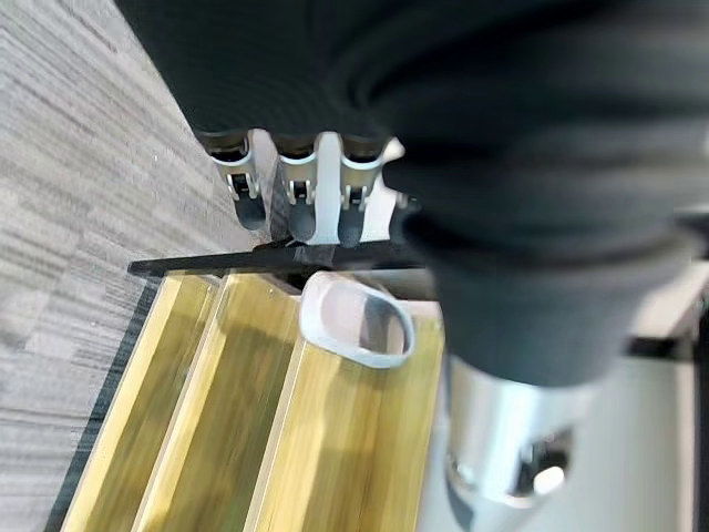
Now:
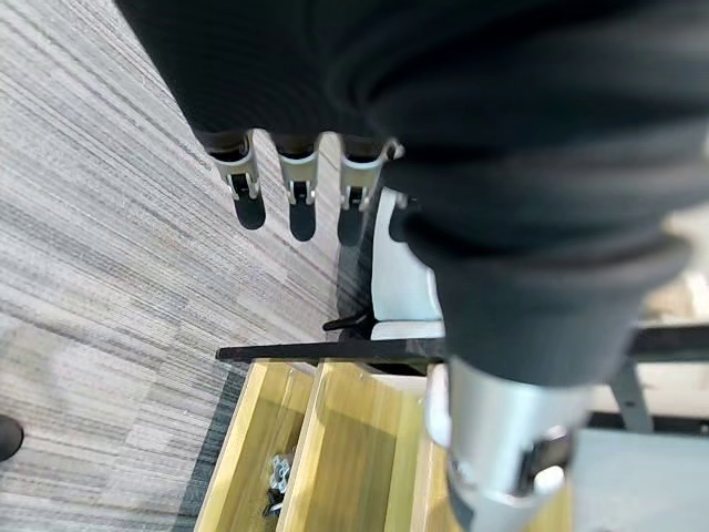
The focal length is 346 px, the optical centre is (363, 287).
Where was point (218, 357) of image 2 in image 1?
[131, 271]
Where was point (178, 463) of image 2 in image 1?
[88, 372]
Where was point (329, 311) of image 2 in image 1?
[261, 234]
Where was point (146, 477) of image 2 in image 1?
[52, 383]
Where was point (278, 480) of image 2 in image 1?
hidden
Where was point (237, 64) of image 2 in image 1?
on the gripper
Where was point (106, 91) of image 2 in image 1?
out of view
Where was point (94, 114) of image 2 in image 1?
out of view
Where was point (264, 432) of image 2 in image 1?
[179, 346]
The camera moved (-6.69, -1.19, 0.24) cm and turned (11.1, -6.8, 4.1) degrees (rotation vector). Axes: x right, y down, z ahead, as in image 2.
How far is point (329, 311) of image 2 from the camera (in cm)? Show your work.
Match in image 1: (261, 234)
Lens distortion: small
Without the rotation = (261, 234) rotated by (-11.1, 6.8, -4.1) degrees = (304, 308)
Shift in x = 304 - 329 = -25 px
Pixels from centre = 304 - 363 = -59 px
Depth = (focal length * move right - pixels from centre * move ahead) / shift = (346 * (-6.69) - (-59) * 0.24) / (-25) = (-2314.74 - (-14.16)) / (-25) = -2300.58 / (-25) = 92.0 cm
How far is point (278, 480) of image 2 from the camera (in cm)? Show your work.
Match in image 1: hidden, so can't triangulate
Depth by eye ~ 60.8 cm
